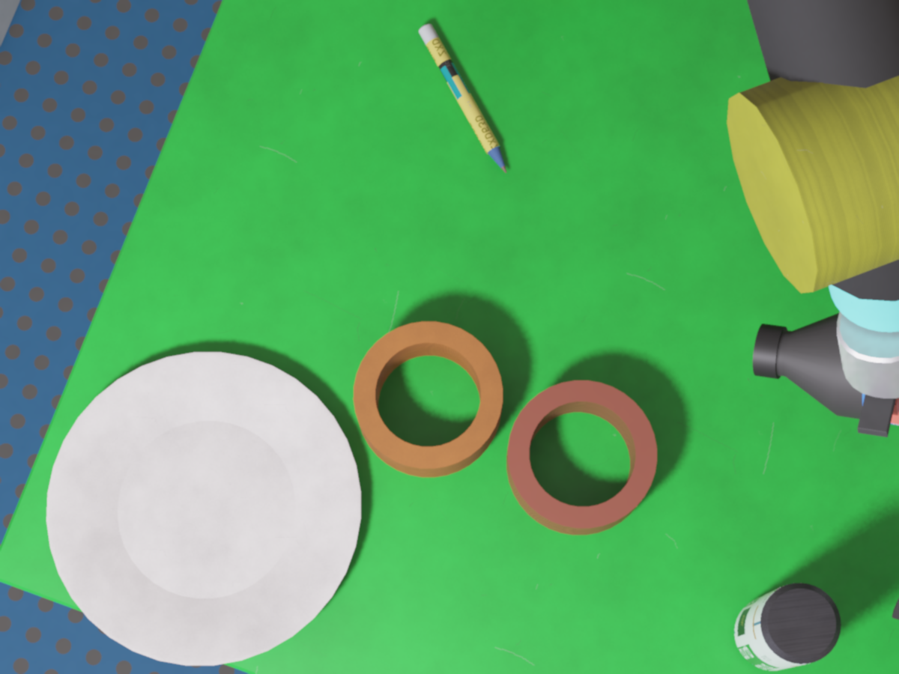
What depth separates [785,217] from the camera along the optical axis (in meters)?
0.880

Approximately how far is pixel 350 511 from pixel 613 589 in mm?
199

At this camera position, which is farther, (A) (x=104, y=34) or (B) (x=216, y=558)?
(A) (x=104, y=34)

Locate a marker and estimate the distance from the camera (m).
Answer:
(461,93), 1.473 m

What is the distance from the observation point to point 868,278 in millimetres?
920

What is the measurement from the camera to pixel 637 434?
1.382 m

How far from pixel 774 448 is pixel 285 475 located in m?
0.360

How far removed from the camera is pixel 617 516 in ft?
4.496

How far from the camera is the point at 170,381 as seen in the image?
4.679ft

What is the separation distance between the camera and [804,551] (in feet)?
4.633

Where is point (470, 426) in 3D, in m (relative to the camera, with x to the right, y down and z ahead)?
(0.015, 0.064, 1.384)

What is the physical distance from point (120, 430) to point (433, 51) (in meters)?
0.373

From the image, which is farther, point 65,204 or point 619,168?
point 65,204

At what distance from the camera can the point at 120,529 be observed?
1415 millimetres

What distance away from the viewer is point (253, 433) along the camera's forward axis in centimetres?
142.9

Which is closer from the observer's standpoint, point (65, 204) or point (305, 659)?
point (305, 659)

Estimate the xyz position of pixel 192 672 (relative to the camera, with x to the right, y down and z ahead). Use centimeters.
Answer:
(-30.1, 39.3, 226.8)

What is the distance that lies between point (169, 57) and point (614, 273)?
1119 millimetres
